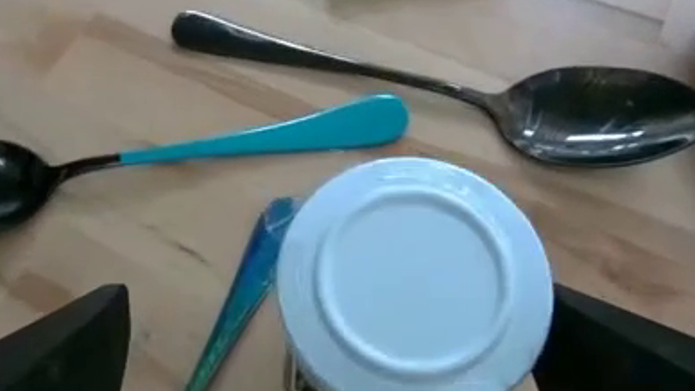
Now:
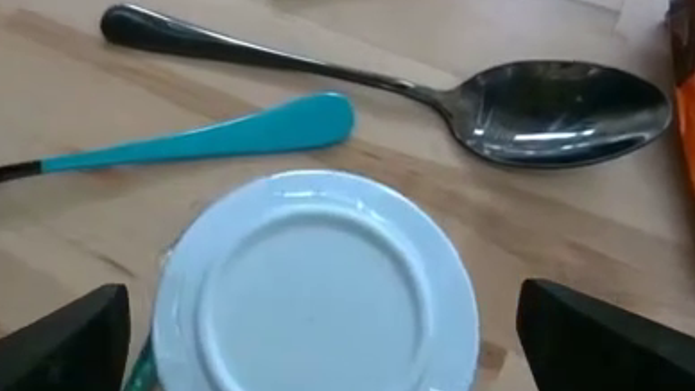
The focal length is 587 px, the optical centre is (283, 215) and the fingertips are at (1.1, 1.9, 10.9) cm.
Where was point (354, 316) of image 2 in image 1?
[447, 280]
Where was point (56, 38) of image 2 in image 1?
[131, 42]
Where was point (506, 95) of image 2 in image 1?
[554, 99]
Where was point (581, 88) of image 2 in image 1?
[630, 93]
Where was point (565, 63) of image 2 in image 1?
[610, 69]
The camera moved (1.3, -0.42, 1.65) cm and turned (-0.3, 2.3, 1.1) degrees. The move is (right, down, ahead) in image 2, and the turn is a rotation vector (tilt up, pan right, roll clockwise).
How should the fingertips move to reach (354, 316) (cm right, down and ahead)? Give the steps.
Same point in image 1: (447, 280)
Lens distortion: small
Without the rotation = (447, 280) rotated by (0.3, -2.3, -1.1) degrees = (423, 273)
Disparity in x = 423 - 354 = 69 px
Pixels from centre = 423 - 283 = 140 px
Depth = (focal length · move right - pixels from centre · move ahead) / disparity = (587 · 1.3 - 140 · 1.65) / 69 = (763.1 - 231) / 69 = 532.1 / 69 = 7.7 cm
Right of the camera = (x - centre x) · depth / focal length = (354 - 283) · 7.7 / 587 = 0.9 cm
Down from the camera = (y - centre y) · depth / focal length = (316 - 215) · 7.7 / 587 = 1.3 cm
Offset = (right, down, depth) - fingertips = (0.9, 1.3, 7.7) - (1.1, 1.9, 10.9) = (-0.2, -0.6, -3.2) cm
Would closing now pinch that exact spot? maybe
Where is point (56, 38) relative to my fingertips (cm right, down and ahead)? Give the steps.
Same point in image 1: (131, 42)
Lens distortion: small
Without the rotation = (131, 42) rotated by (0.3, -2.3, -1.1) degrees = (102, 40)
Disparity in x = 102 - 56 = 46 px
Pixels from centre = 102 - 283 = -181 px
Depth = (focal length · move right - pixels from centre · move ahead) / disparity = (587 · 1.3 - (-181) · 1.65) / 46 = (763.1 - (-298.65)) / 46 = 1061.75 / 46 = 23.1 cm
Right of the camera = (x - centre x) · depth / focal length = (56 - 283) · 23.1 / 587 = -8.9 cm
Down from the camera = (y - centre y) · depth / focal length = (38 - 215) · 23.1 / 587 = -7.0 cm
Offset = (right, down, depth) - fingertips = (-8.9, -7.0, 23.1) - (1.1, 1.9, 10.9) = (-10.0, -8.9, 12.2) cm
Would closing now pinch that exact spot? no
